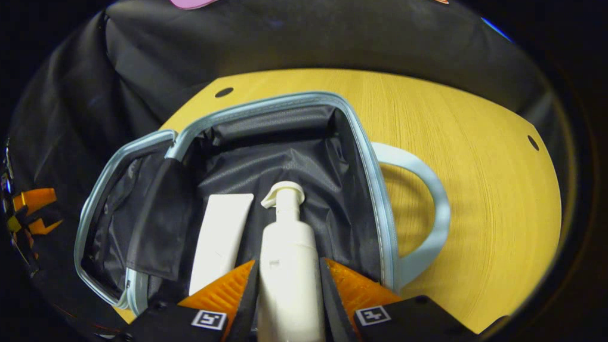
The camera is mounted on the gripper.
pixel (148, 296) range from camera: 9.8 cm
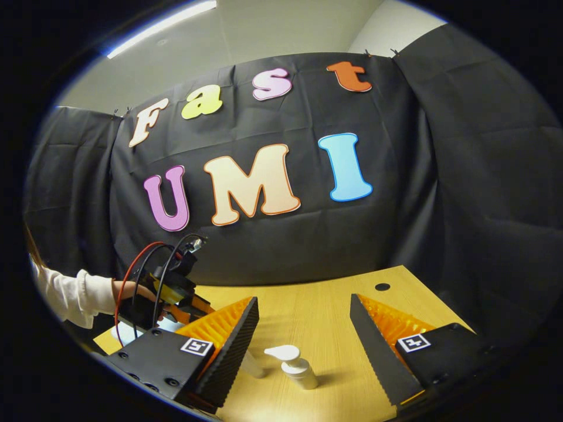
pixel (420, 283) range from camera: 46.4 cm
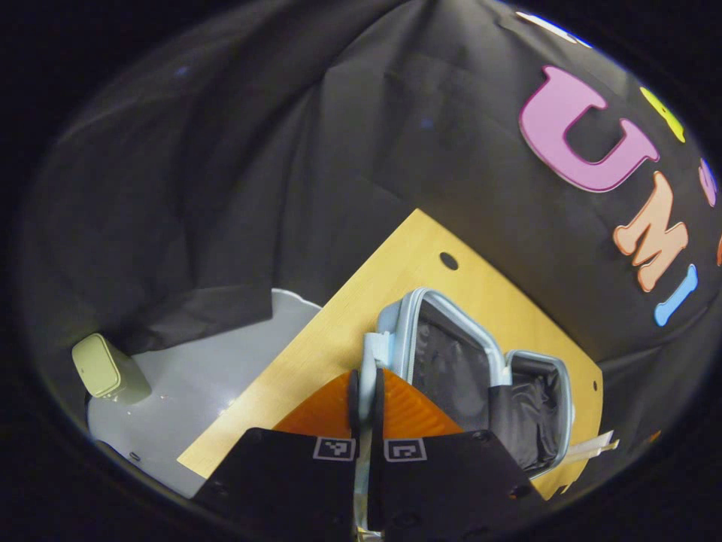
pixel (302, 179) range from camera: 62.7 cm
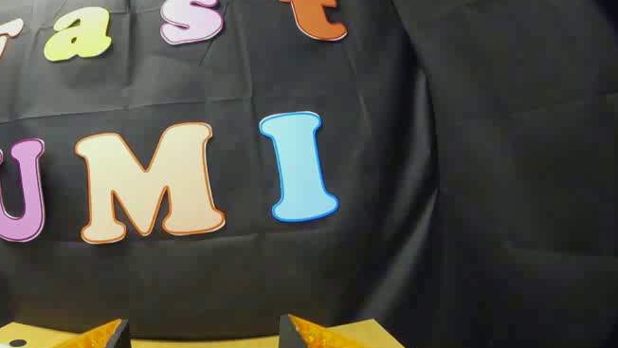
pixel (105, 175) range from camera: 59.8 cm
